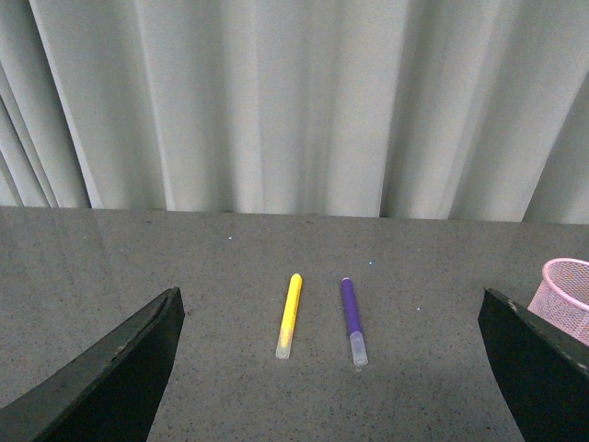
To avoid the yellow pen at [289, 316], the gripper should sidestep right.
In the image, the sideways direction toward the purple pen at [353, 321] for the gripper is right.
